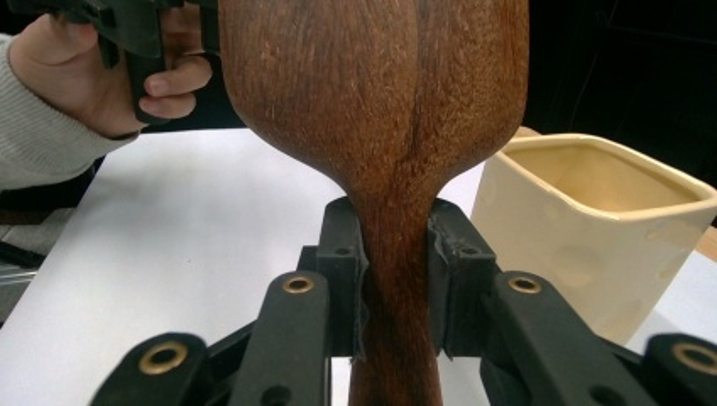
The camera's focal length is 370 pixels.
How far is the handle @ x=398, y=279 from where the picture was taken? 0.078 meters.
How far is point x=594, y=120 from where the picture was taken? 1.326 meters.
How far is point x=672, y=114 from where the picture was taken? 1.211 meters.
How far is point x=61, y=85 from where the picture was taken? 0.246 meters.
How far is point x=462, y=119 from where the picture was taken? 0.076 meters.
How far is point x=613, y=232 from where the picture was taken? 0.145 meters.
